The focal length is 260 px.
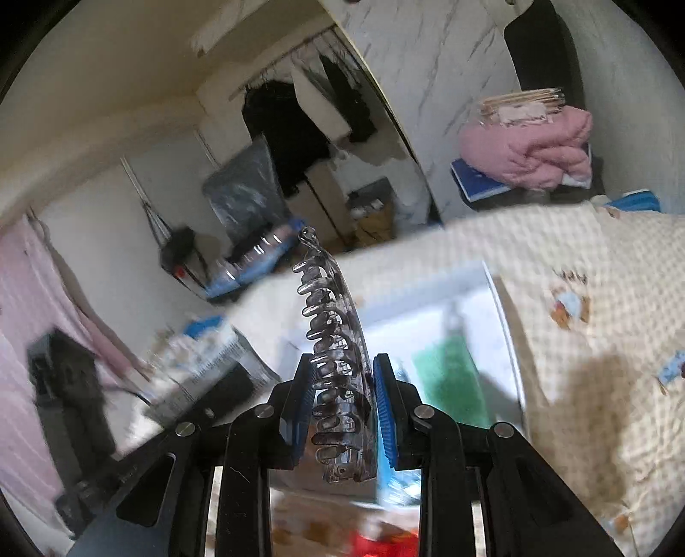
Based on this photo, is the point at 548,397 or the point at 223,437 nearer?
the point at 223,437

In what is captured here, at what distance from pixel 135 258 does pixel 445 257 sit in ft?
5.70

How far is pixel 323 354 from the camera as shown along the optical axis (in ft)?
0.36

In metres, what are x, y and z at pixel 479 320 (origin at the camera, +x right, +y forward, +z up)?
(0.125, 0.222, -0.025)

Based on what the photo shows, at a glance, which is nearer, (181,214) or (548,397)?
(548,397)

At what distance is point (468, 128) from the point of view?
64.3 centimetres

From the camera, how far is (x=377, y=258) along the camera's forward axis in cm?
37.3

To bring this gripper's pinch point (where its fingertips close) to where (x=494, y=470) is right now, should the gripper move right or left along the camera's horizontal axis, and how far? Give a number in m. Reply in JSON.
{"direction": "right", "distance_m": 0.039}

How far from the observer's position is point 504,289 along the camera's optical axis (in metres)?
0.23

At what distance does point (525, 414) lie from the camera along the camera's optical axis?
0.430 ft

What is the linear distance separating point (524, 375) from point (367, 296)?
0.21m

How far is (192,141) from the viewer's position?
170.6cm

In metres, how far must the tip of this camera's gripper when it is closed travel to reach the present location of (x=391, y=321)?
0.17

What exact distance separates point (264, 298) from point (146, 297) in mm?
1381

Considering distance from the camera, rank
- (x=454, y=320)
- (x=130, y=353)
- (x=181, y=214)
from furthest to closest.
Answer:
(x=181, y=214), (x=130, y=353), (x=454, y=320)

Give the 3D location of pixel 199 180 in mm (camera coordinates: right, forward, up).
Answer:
(-1180, 1756, 914)

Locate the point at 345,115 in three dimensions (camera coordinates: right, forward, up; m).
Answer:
(0.001, 1.169, 0.943)

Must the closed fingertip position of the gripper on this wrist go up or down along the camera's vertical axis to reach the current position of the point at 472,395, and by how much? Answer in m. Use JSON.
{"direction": "down", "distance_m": 0.042}

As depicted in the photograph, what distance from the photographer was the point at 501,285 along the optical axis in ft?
0.77

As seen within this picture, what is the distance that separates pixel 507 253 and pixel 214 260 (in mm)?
1929

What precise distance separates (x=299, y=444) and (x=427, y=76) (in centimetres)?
131.9

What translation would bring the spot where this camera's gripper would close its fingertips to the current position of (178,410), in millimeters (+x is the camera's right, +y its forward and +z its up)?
(-113, 10, -42)

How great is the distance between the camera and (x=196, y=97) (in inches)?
60.16

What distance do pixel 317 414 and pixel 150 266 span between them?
1770 mm

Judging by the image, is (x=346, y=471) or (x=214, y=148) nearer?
(x=346, y=471)

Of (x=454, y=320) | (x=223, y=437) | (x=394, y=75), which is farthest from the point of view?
(x=394, y=75)

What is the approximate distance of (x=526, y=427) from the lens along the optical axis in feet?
0.47
